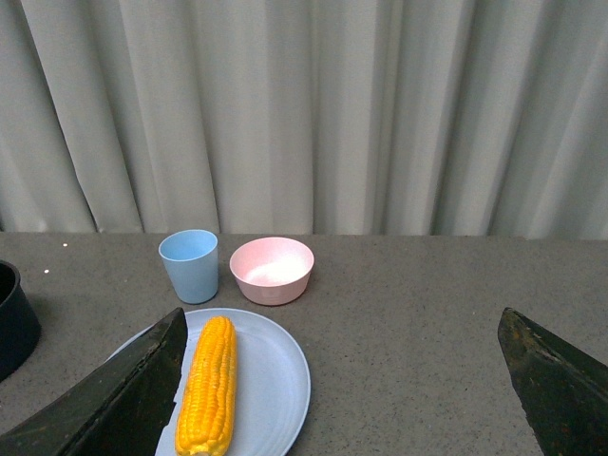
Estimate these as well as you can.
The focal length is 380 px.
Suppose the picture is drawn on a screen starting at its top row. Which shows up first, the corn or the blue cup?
the blue cup
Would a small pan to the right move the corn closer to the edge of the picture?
yes
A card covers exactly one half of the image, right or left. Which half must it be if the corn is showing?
right
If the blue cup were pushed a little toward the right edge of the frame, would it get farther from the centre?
no
